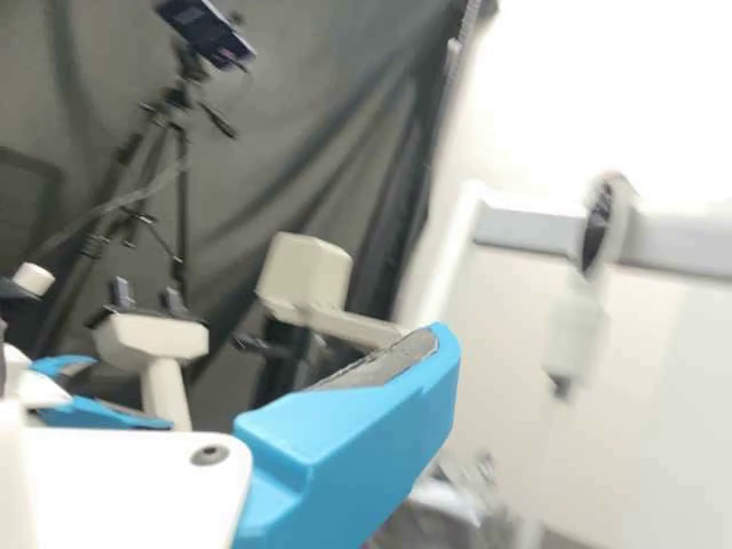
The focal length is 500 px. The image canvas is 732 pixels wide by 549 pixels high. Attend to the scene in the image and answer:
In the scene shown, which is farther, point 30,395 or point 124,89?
point 124,89

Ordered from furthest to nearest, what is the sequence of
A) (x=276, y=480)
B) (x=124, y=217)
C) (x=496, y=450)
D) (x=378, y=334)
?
(x=496, y=450), (x=124, y=217), (x=378, y=334), (x=276, y=480)

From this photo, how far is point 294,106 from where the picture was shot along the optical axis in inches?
44.58

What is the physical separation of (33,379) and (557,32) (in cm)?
127.4

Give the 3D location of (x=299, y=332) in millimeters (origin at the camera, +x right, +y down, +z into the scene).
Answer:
(-72, 59, 504)

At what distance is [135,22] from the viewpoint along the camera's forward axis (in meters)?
0.865

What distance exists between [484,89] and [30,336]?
44.46 inches

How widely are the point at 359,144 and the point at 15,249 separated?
0.782 metres

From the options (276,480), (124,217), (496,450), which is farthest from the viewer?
(496,450)

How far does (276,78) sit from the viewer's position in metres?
1.083

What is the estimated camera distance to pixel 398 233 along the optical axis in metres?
1.318

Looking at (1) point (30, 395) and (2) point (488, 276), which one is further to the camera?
(2) point (488, 276)

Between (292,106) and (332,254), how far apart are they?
0.730 metres

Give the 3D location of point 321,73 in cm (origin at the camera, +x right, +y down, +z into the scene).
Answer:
(-11.3, -46.8, 116.5)

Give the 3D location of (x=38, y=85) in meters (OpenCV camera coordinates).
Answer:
(-0.524, -0.300, 0.795)

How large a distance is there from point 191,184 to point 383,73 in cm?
59.8

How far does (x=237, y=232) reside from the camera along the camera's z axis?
1102mm

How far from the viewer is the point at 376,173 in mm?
1321

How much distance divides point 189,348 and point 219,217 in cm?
46.6

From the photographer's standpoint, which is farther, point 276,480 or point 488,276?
point 488,276

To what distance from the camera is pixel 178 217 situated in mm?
983

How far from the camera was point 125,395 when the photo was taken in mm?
989

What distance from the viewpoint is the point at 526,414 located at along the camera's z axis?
1.072m
